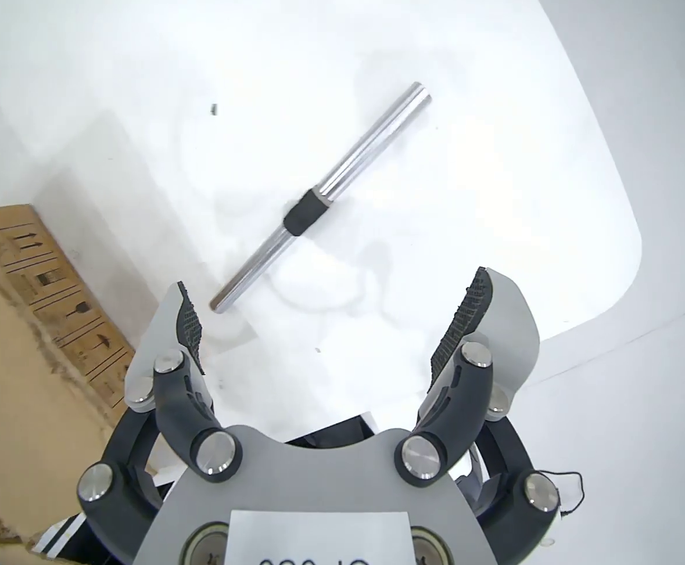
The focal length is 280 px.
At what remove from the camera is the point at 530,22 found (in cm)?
14.6

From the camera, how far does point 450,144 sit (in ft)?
0.582

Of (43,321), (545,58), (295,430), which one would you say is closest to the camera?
(545,58)

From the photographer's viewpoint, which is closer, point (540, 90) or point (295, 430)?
point (540, 90)

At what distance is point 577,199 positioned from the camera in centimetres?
18.1

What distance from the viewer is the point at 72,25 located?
0.169 m

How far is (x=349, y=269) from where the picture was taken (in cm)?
21.9

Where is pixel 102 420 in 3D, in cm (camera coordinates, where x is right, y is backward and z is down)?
(-20.6, -22.9, 11.9)

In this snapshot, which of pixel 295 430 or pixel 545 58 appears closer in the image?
pixel 545 58

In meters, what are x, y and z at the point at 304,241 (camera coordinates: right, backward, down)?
(-0.031, -0.214, -0.032)

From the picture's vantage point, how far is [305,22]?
0.158 m

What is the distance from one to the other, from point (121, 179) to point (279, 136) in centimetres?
14.1

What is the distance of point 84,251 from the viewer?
0.244 m

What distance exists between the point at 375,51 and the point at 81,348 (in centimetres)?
33.1

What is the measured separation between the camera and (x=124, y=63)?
7.00 inches

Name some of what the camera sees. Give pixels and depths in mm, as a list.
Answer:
- metal rod (326, 195): 192 mm

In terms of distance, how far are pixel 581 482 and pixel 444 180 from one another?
1.719 meters

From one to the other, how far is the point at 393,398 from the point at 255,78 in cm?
28.0
